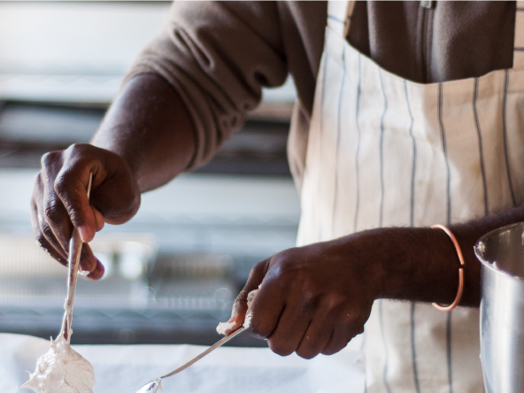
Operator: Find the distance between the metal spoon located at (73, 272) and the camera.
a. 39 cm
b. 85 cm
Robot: b. 85 cm
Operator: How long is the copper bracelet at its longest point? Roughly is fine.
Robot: 6 cm
